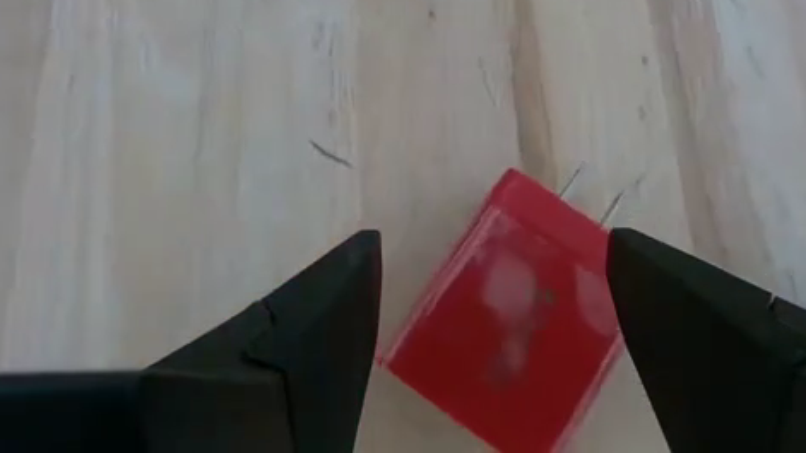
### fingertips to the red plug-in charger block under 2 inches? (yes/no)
yes

